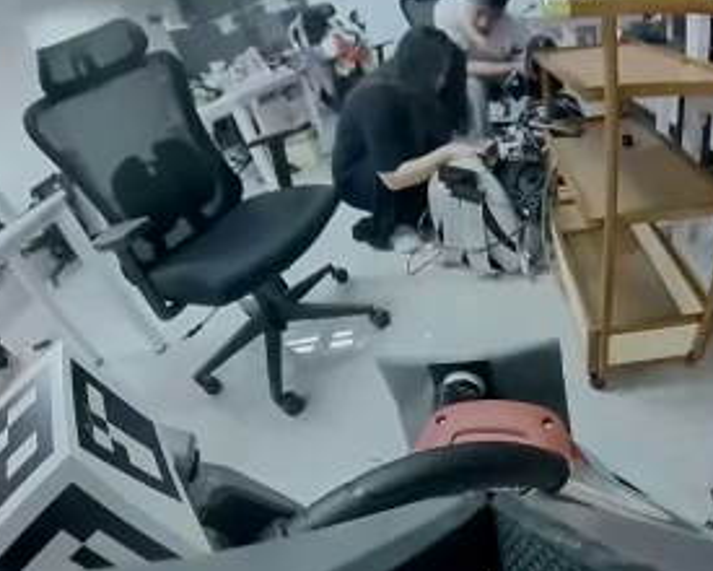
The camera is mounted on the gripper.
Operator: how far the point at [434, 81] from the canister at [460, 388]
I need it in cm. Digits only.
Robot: 110.8
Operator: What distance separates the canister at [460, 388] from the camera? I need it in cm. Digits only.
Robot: 49.2
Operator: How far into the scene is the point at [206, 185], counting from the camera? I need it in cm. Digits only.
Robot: 126.3
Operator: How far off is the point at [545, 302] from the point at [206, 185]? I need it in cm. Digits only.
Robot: 110.5
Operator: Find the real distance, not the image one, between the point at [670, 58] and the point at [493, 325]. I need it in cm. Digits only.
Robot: 81.8
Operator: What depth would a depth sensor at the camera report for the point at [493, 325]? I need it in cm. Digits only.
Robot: 107.2
